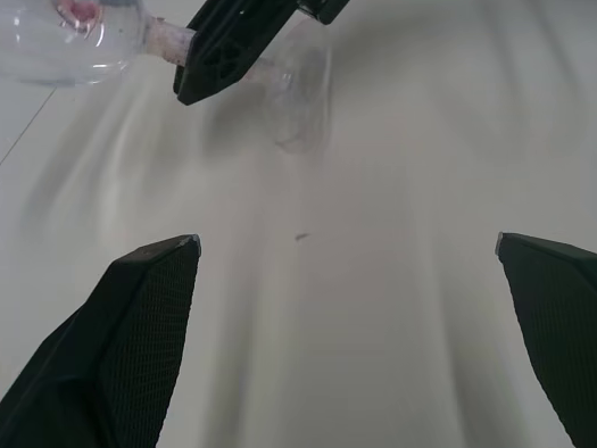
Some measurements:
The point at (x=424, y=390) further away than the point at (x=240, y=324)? No
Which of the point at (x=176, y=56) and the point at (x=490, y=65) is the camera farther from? My answer is the point at (x=490, y=65).
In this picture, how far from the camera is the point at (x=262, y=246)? Close to 0.211 meters.
